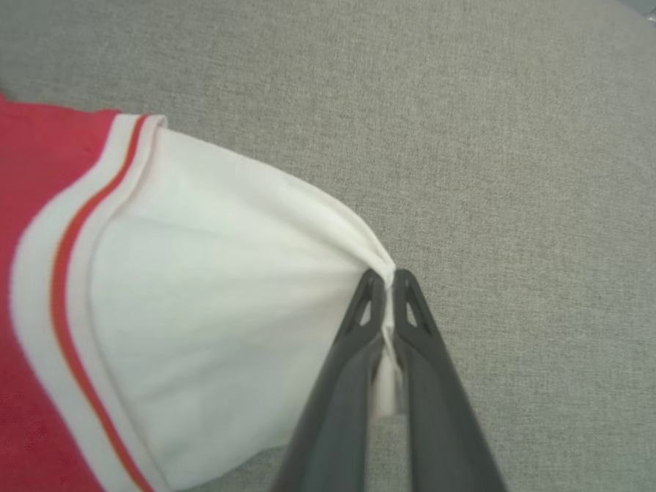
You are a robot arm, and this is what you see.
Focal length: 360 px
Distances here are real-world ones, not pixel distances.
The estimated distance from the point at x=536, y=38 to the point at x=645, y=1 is 0.367 meters.
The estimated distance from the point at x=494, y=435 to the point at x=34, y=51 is 0.290 meters.
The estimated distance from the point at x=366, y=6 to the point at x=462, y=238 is 0.155 meters.
